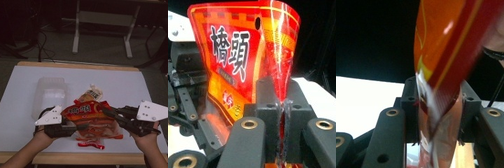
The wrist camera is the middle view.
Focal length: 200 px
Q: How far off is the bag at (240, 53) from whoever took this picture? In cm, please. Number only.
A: 12.8
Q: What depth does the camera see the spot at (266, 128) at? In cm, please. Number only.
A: 8.1
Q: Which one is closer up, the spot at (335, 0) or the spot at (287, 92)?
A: spot at (287, 92)
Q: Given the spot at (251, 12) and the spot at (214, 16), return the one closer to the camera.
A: spot at (251, 12)
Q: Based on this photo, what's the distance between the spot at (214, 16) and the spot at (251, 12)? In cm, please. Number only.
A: 4.3
